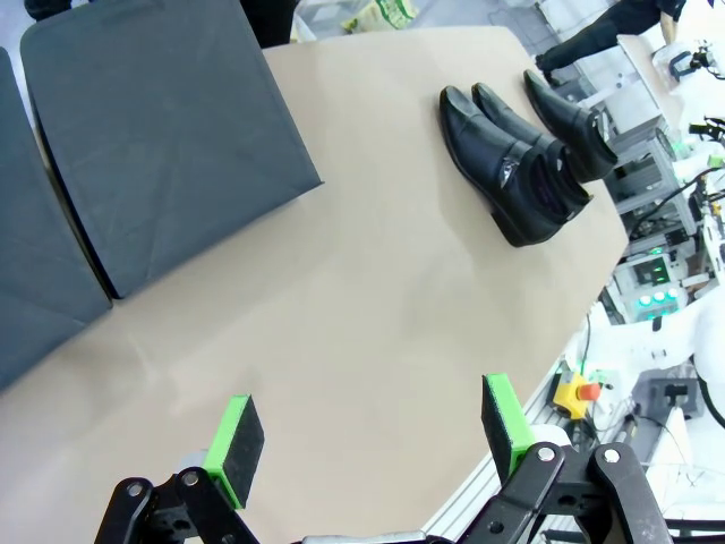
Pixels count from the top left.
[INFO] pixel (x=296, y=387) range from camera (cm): 39.2
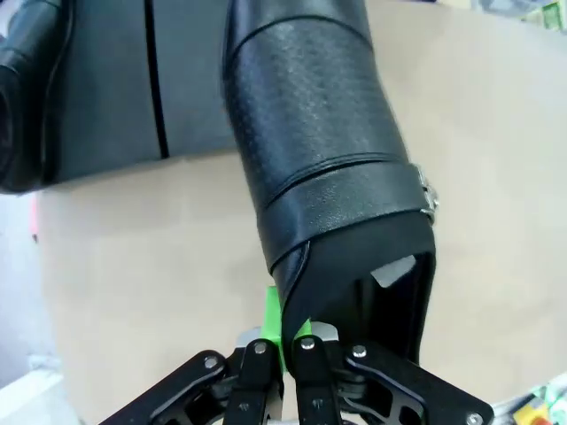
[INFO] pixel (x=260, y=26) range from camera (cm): 11.8
